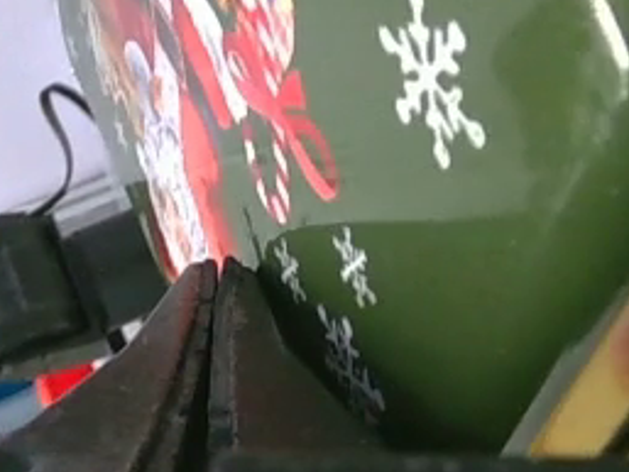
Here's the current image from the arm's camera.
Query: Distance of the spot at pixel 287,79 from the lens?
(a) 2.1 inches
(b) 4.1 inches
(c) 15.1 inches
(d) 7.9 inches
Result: b
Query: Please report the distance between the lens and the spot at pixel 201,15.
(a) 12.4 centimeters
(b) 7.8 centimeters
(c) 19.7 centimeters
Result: a
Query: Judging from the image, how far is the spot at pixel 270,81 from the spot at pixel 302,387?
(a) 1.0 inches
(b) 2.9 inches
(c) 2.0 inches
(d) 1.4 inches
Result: d
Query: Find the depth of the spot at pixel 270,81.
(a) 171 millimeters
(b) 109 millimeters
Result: b
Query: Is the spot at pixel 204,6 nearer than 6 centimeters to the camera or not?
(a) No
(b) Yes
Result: a
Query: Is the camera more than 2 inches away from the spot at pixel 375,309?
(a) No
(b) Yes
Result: b
